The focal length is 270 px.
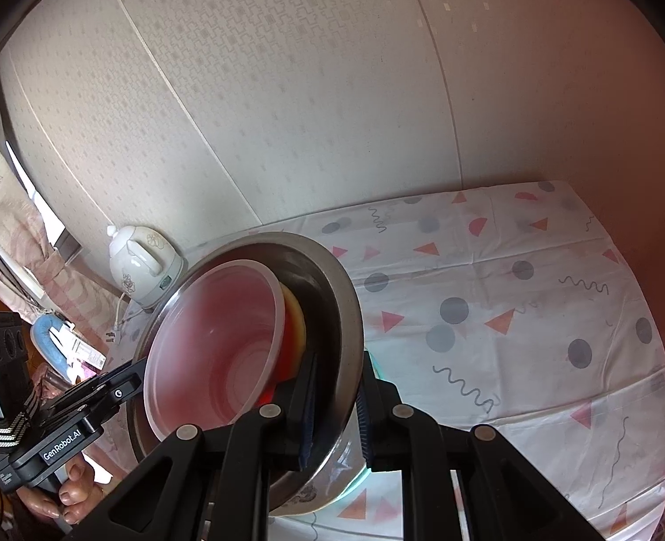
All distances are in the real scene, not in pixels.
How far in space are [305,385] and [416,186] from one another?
43.8 centimetres

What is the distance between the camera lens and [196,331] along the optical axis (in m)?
0.17

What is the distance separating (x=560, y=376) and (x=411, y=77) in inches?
16.27

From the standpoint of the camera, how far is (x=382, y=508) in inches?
6.38

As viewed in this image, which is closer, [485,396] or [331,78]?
[485,396]

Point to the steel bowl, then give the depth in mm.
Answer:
(341,296), 121 mm

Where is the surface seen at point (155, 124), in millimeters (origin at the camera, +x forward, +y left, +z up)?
(365, 320, 269)

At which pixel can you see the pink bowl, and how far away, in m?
(212, 348), 0.175 m

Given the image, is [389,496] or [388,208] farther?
[388,208]

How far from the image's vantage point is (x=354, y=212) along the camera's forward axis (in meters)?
0.45

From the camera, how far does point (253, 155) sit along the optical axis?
16.79 inches

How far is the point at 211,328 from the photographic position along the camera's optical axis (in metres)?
0.18

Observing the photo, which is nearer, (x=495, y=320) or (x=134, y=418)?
(x=134, y=418)

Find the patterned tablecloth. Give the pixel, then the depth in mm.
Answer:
(518,309), 233 mm

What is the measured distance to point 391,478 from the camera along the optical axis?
0.591ft

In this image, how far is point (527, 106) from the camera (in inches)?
11.61

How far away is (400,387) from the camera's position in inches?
9.26

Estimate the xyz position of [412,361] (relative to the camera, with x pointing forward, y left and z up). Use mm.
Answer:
(247, -78, -88)

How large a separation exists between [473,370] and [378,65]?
0.40m

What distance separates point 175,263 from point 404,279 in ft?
1.54
